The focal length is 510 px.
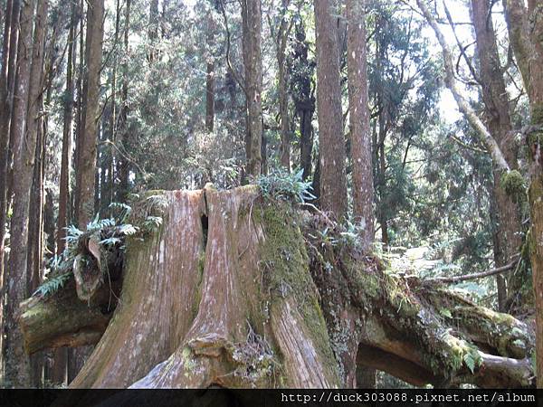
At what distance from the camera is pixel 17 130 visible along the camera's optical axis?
12641 millimetres

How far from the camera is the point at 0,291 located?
15.3 meters

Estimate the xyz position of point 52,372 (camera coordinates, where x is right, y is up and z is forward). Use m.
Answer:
(-8.80, -6.80, 20.52)

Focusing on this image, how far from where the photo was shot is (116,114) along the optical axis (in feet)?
67.6

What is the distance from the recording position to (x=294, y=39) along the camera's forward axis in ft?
74.0

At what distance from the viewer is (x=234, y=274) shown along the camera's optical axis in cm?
498

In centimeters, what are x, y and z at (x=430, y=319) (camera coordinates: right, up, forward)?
(179, -131, 574)

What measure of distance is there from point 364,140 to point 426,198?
13.6m

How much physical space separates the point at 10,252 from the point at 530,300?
10.6 metres

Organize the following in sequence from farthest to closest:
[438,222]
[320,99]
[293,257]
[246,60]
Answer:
[438,222]
[246,60]
[320,99]
[293,257]

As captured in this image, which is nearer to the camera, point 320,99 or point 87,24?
point 320,99

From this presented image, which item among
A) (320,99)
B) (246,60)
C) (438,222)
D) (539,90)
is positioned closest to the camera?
(539,90)

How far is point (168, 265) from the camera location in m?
5.27

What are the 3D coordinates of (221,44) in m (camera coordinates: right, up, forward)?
(-2.42, 7.67, 24.59)

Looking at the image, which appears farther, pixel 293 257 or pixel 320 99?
pixel 320 99

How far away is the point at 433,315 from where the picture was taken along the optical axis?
592cm

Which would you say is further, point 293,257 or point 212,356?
point 293,257

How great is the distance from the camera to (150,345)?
4.79 meters

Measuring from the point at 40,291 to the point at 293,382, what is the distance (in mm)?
2937

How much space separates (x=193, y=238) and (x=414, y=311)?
8.52ft

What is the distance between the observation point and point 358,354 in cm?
633

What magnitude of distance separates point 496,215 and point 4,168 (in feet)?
58.8

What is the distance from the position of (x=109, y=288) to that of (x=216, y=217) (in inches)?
58.7
